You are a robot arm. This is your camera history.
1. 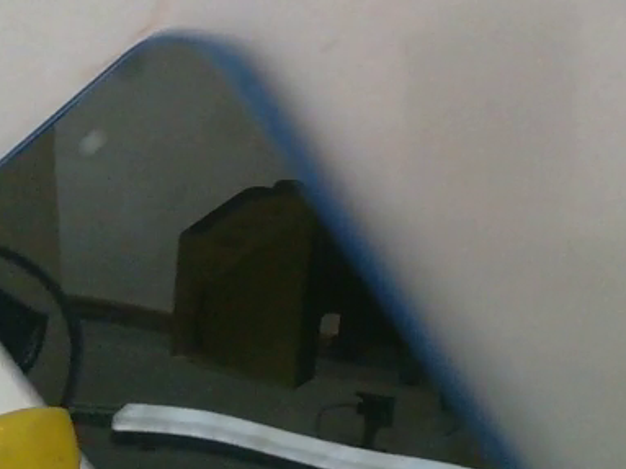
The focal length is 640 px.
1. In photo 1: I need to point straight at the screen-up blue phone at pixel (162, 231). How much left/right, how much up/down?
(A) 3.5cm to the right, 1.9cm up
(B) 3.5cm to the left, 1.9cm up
(B)
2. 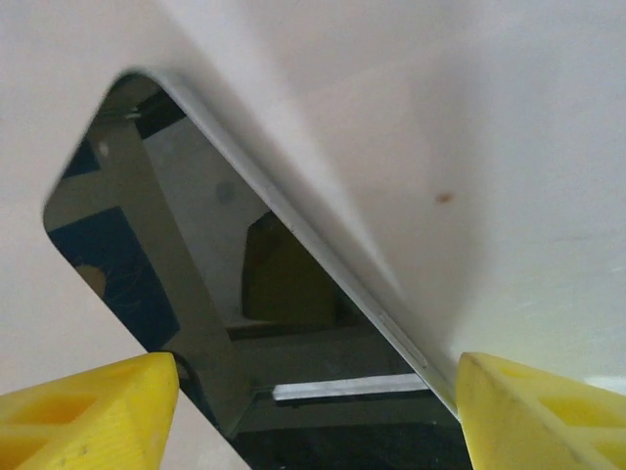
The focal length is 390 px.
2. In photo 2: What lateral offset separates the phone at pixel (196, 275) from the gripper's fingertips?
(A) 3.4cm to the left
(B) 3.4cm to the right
(A)
